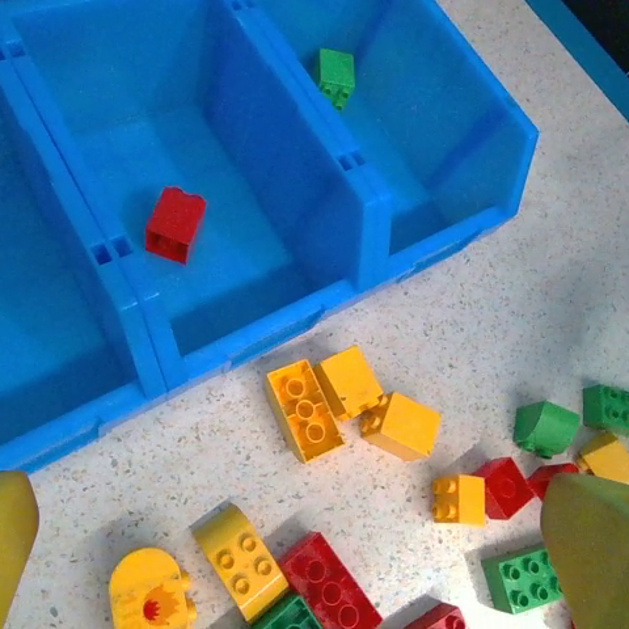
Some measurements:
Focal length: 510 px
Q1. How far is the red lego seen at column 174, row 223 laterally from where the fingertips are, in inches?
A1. 3.1 to the left

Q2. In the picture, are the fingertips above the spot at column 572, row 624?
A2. yes

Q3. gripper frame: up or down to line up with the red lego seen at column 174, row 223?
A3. down

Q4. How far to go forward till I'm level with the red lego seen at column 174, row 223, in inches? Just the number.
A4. 10.7

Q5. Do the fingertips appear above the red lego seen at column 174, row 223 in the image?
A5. no

